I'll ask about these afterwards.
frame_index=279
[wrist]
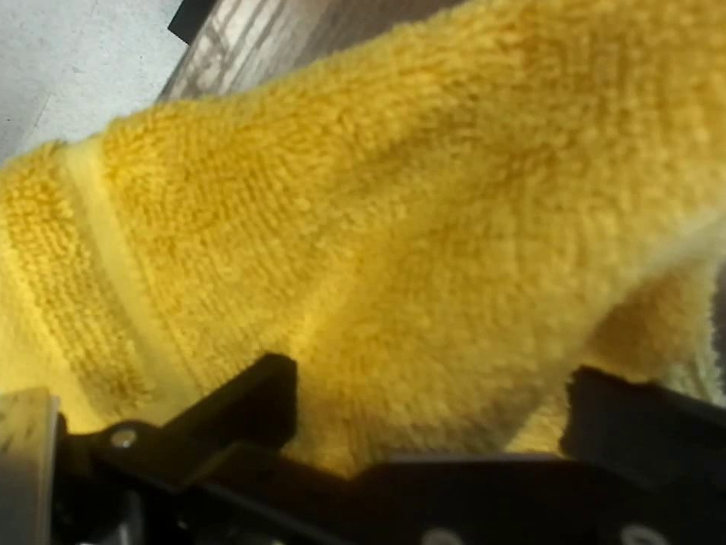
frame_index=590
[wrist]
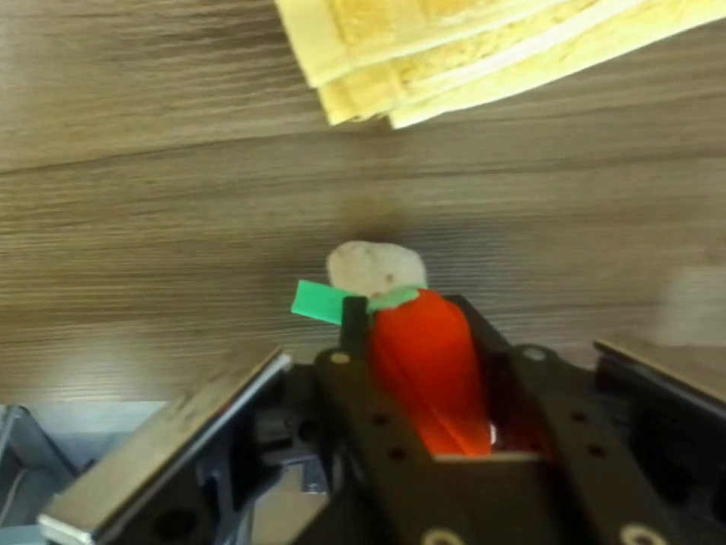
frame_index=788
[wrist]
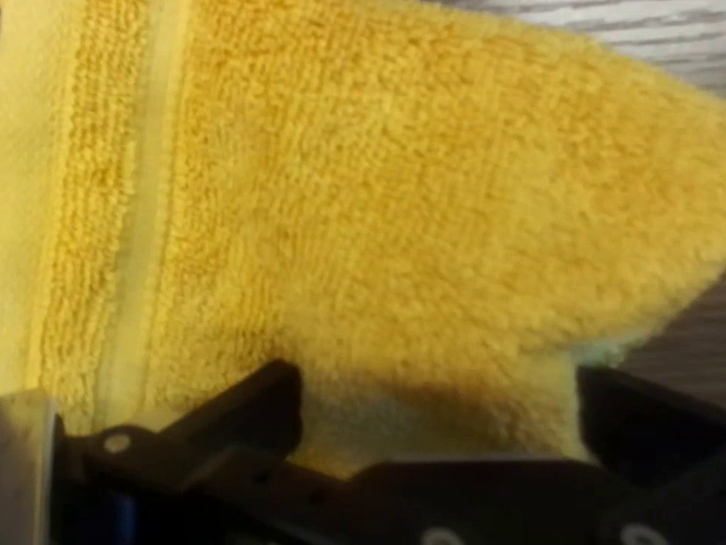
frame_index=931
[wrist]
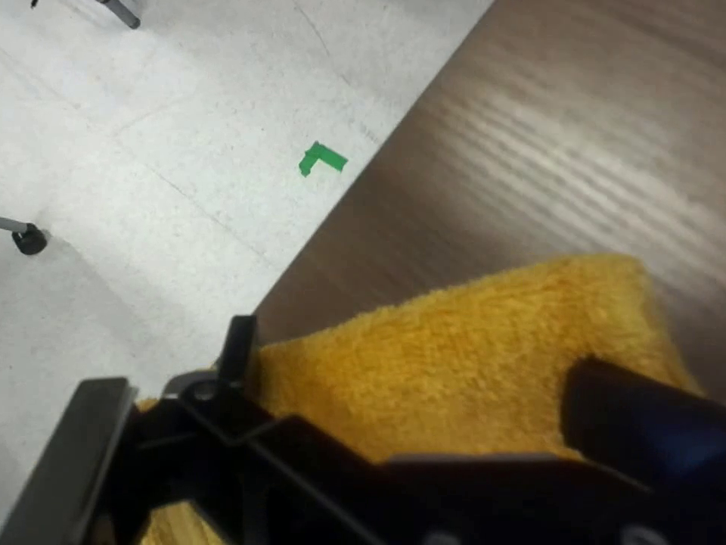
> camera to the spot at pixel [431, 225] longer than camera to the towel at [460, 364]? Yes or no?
Yes.
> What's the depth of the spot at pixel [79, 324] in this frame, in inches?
39.1 inches.
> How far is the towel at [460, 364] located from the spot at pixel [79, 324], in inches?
40.2 inches.
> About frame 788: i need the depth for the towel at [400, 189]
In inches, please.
5.5 inches.
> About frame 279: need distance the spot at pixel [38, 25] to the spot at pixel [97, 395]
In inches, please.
32.2 inches.
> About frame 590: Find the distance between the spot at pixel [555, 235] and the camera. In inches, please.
9.5 inches.
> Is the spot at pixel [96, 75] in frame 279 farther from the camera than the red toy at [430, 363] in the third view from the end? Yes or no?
Yes.
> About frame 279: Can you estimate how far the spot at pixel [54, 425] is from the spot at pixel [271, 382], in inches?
1.8 inches.
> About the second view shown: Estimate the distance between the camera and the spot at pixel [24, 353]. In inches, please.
11.4 inches.
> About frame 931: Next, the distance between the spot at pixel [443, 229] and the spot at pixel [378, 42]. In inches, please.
33.9 inches.
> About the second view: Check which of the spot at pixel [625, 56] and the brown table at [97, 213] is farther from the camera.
The brown table at [97, 213].
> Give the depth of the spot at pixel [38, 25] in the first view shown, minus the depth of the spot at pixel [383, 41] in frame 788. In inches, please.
23.9 inches.
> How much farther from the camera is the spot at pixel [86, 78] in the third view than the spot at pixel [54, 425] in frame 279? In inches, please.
1.7 inches.
